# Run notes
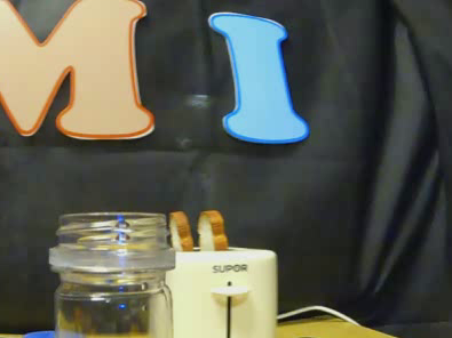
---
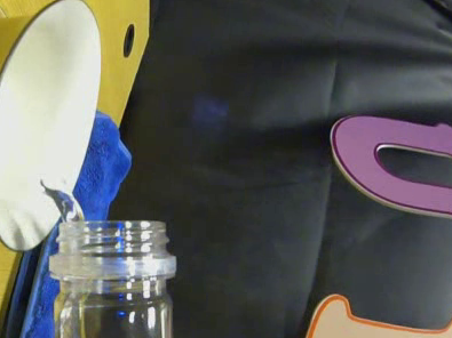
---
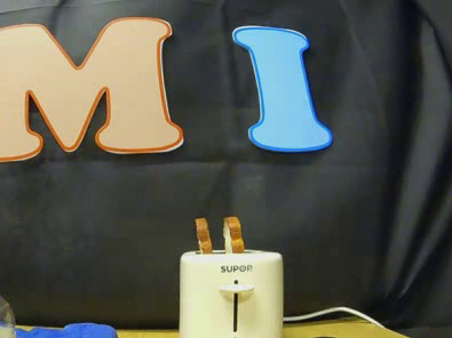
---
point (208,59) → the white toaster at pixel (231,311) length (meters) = 0.504
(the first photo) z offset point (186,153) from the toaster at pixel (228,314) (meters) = 0.228
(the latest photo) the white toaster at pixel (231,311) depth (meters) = 0.367
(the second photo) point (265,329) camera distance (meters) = 0.470
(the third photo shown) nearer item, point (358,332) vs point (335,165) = point (358,332)
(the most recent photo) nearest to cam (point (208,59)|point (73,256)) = point (73,256)
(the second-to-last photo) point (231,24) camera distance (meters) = 0.616
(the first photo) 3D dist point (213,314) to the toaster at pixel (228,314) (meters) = 0.016
